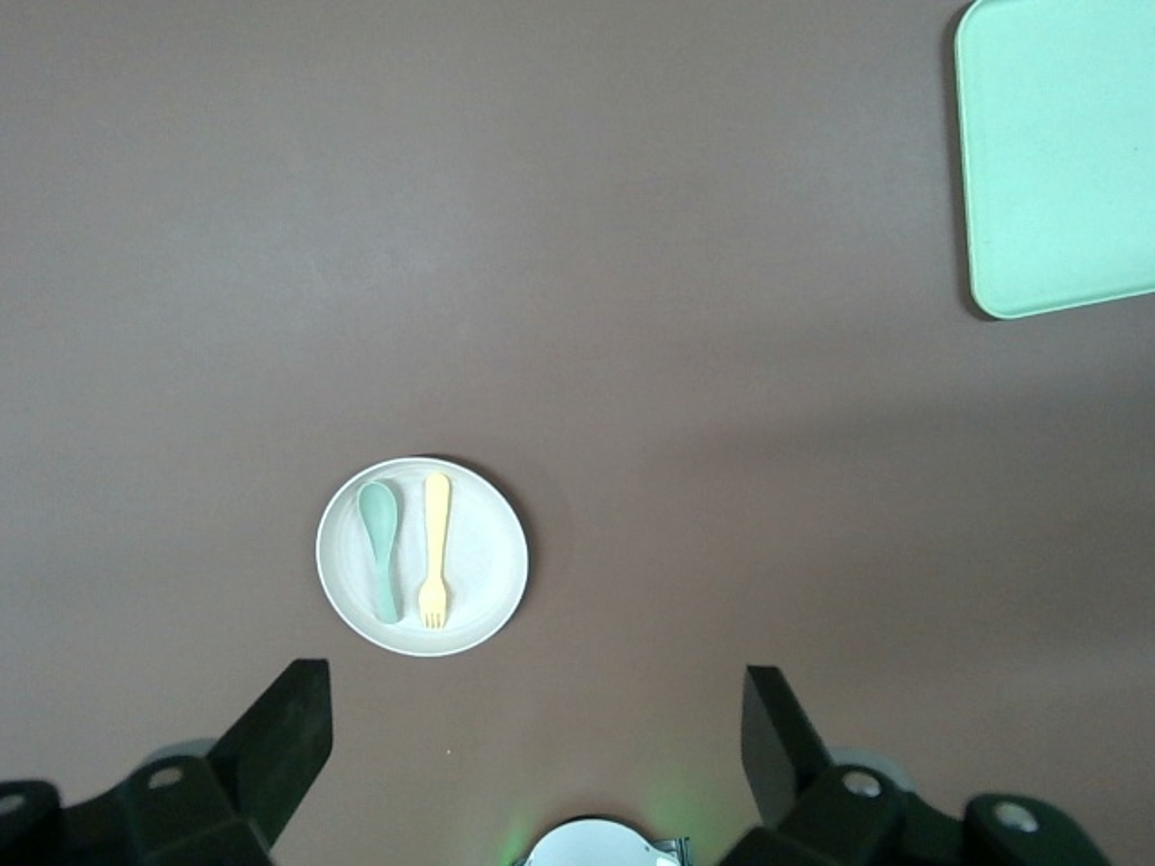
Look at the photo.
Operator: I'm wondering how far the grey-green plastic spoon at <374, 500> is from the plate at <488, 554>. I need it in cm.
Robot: About 11.9cm.
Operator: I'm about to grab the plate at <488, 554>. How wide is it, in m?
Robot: About 0.200m.
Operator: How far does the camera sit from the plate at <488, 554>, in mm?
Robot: About 674mm.
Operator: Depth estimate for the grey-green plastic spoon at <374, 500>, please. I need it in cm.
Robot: About 66.0cm.
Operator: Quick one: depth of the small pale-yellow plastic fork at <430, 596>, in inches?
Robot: About 26.7in.
